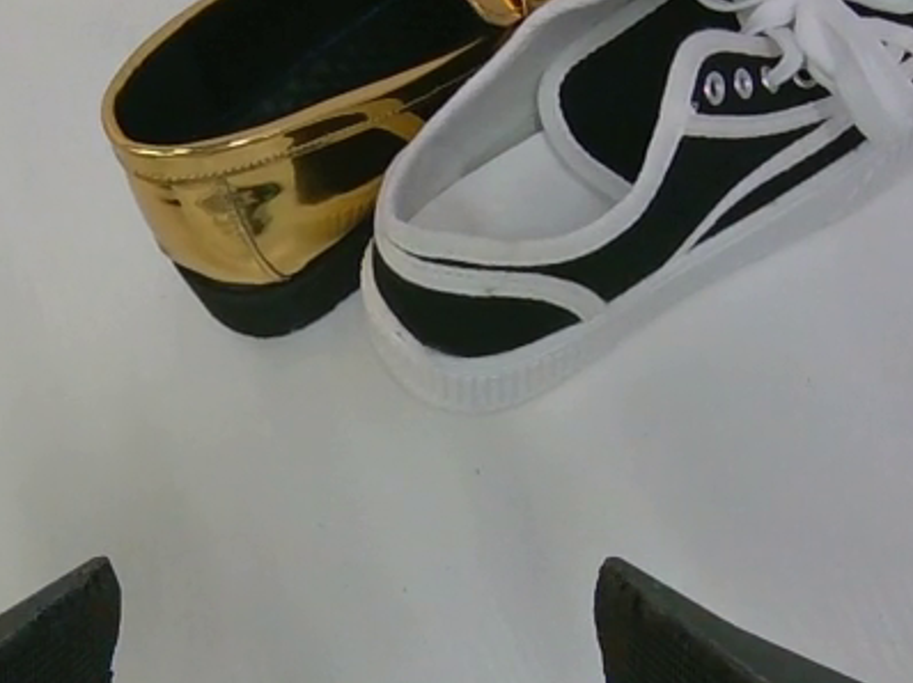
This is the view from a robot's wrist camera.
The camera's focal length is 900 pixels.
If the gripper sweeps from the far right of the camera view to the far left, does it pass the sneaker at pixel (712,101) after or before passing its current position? before
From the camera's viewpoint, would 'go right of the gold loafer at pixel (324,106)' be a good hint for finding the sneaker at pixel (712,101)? yes
